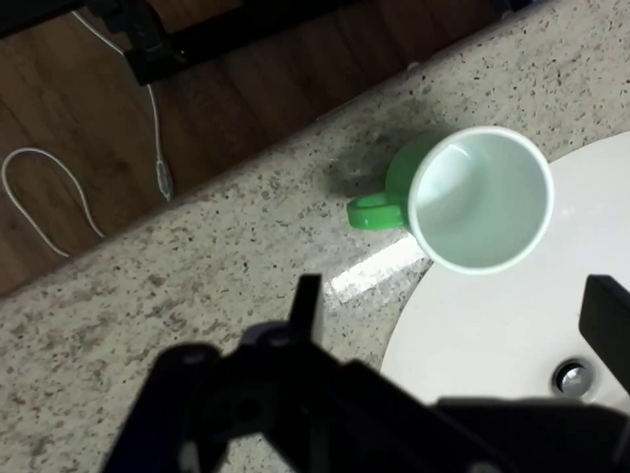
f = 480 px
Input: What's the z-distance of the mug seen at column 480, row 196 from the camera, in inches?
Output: 12 inches
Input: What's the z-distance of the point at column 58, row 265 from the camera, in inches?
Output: 13 inches
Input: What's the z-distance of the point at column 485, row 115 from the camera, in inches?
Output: 13 inches
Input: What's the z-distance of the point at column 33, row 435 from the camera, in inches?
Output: 13 inches
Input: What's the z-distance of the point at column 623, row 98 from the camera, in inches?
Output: 13 inches
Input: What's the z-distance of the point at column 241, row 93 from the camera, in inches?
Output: 42 inches
